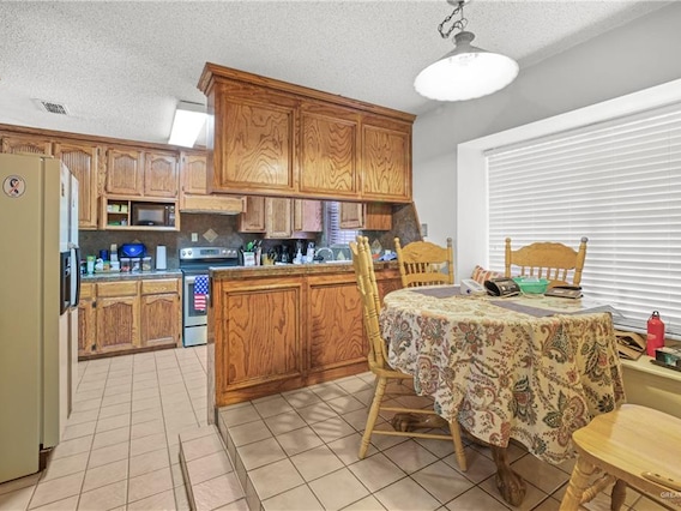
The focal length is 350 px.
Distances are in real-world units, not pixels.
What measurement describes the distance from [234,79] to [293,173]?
2.47 ft

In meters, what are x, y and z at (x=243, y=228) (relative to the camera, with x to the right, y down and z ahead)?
(-1.25, -0.35, 4.51)

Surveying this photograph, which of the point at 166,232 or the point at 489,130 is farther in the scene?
the point at 166,232

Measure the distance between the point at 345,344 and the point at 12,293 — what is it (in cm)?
205

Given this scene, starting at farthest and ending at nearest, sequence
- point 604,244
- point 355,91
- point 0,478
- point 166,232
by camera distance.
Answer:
point 166,232, point 355,91, point 604,244, point 0,478

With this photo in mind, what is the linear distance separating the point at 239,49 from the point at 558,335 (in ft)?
7.45

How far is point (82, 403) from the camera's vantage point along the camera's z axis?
269 centimetres

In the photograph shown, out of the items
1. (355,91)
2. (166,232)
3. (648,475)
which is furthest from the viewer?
(166,232)

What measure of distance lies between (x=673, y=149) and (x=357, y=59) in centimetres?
193

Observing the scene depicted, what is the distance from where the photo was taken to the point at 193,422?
7.88 ft

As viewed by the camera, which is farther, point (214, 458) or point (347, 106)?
point (347, 106)

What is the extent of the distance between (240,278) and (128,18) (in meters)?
1.56

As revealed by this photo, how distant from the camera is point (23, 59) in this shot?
223cm

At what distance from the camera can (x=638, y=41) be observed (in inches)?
71.7

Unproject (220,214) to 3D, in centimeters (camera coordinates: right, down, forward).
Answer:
(-165, -57, 477)

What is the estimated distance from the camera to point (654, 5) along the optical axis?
1712 mm

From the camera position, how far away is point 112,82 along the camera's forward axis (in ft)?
8.36

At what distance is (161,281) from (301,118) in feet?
8.25

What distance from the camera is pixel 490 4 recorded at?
1.71 m

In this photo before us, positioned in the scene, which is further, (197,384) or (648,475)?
(197,384)

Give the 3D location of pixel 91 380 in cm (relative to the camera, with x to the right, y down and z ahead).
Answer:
(-223, 112, 314)

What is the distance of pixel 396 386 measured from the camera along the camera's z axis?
2.58 metres

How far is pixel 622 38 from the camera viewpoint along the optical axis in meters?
1.88
